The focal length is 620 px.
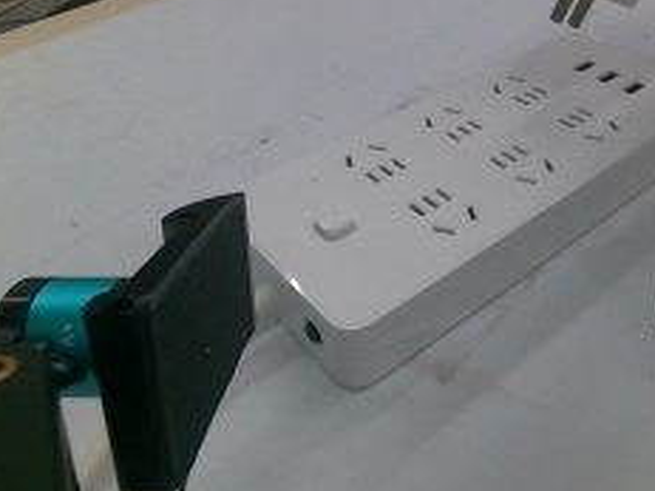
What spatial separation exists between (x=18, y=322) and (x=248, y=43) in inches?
13.61

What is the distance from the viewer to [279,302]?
0.213 meters

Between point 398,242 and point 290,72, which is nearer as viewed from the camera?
point 398,242

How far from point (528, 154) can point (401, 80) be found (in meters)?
0.131

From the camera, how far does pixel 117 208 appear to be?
11.23 inches

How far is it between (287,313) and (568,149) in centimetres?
12.7

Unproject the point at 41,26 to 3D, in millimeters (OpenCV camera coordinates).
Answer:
(-200, -154, 455)

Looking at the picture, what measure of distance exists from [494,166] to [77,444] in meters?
0.170

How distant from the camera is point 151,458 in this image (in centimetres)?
7.9

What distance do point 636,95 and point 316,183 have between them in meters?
0.151

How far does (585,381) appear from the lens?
0.631 feet

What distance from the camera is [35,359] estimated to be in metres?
0.072

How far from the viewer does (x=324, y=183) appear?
23.4 centimetres

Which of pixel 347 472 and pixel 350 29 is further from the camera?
pixel 350 29

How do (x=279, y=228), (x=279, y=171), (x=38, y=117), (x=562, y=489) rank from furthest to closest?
(x=38, y=117), (x=279, y=171), (x=279, y=228), (x=562, y=489)

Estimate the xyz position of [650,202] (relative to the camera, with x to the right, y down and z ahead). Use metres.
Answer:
(0.140, -0.018, 0.251)

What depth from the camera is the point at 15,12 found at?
2.230 m

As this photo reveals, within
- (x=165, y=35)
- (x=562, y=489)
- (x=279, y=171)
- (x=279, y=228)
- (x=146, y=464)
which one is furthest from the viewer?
(x=165, y=35)

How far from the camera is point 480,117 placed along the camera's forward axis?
25.7 centimetres

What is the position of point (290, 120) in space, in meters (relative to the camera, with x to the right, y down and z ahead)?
(-0.018, -0.066, 0.327)

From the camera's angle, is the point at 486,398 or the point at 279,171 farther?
the point at 279,171

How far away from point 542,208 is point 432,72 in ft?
0.543

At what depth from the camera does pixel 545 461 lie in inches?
6.90
